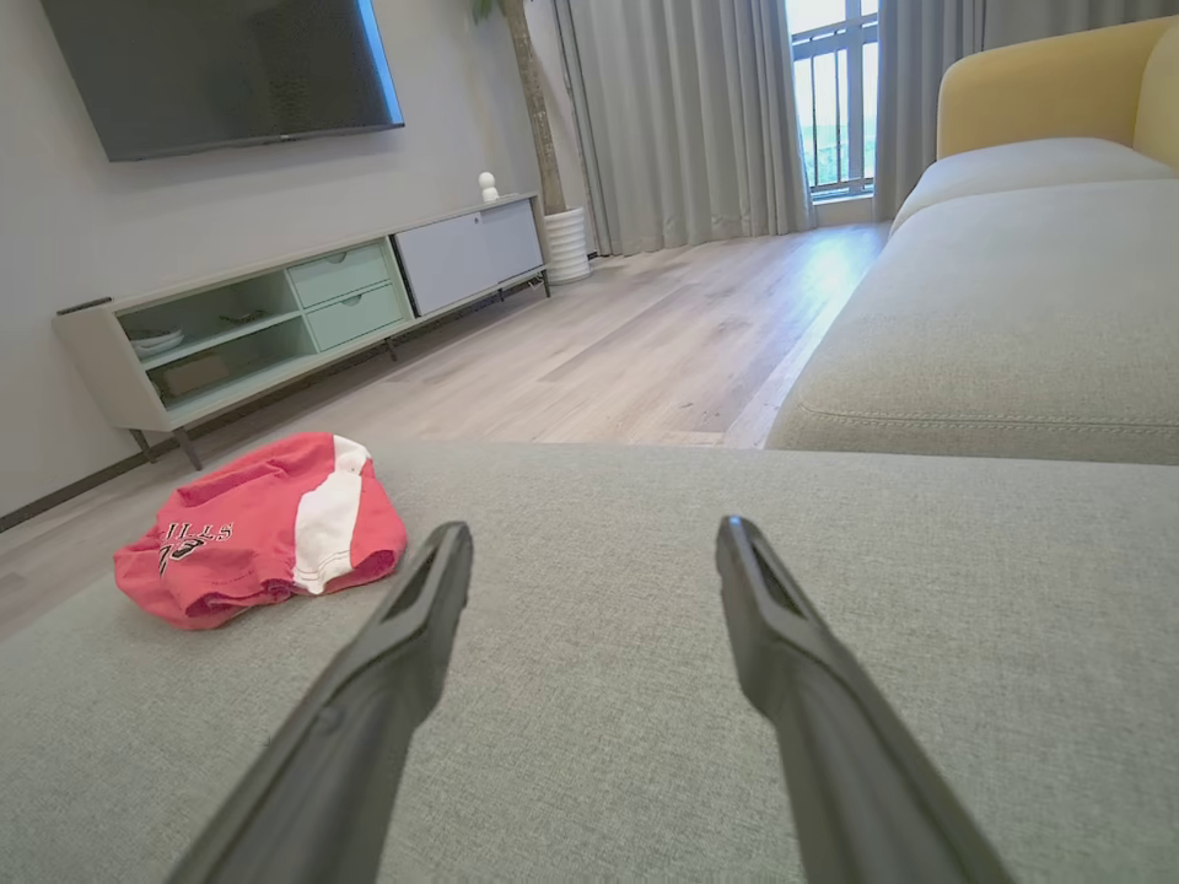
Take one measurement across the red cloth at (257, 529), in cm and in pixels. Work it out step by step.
Physical size: about 16.9 cm
Opposite edges: (116, 571), (385, 493)
Size in pixels = sqrt((385 - 116)^2 + (571 - 493)^2) = 280 px
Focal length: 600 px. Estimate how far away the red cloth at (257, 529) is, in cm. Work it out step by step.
Distance from the camera = focal length * physical size / size in pixels = 600 * 16.9 / 280 = 36.2 cm
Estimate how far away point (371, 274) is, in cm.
222.2
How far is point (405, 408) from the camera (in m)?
1.953
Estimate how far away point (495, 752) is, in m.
0.222
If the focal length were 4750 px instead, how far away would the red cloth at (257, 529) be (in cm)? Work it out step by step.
Distance from the camera = focal length * physical size / size in pixels = 4750 * 16.9 / 280 = 286.7 cm
